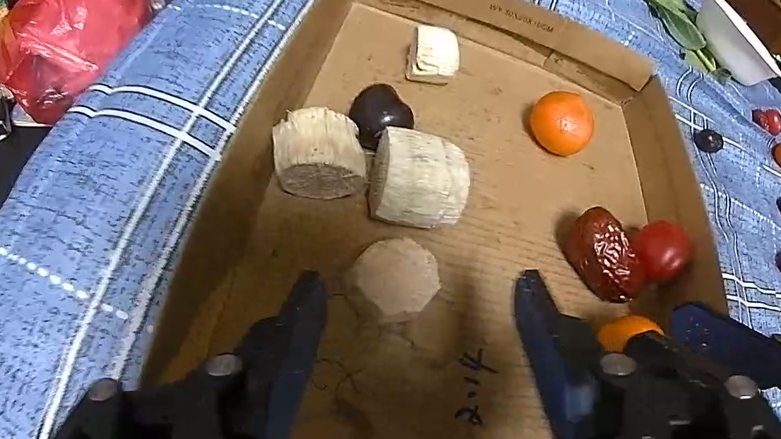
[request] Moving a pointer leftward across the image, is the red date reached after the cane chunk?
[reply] No.
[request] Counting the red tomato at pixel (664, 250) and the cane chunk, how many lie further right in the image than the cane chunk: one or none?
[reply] One.
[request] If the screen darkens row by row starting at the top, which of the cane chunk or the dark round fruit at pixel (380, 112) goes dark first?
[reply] The dark round fruit.
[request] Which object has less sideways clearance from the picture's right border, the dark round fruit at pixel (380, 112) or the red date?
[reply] The red date.
